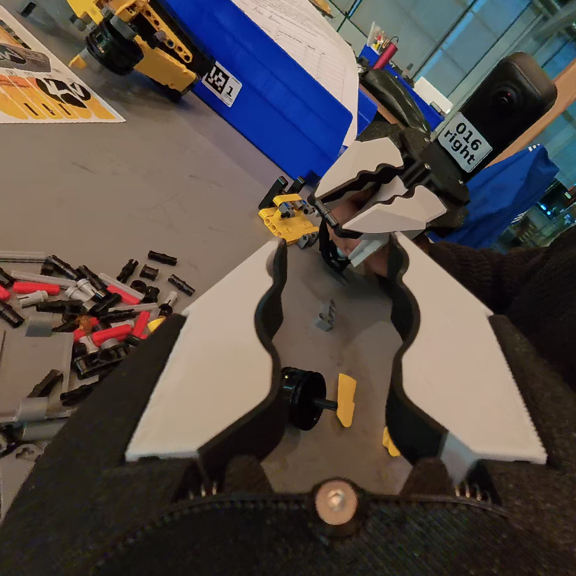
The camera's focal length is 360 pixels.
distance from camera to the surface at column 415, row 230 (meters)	0.20
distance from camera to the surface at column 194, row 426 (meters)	0.07
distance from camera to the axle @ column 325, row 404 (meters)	0.19
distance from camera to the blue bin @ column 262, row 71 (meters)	0.37
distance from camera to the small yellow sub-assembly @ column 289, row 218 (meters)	0.34
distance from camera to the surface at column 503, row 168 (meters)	1.64
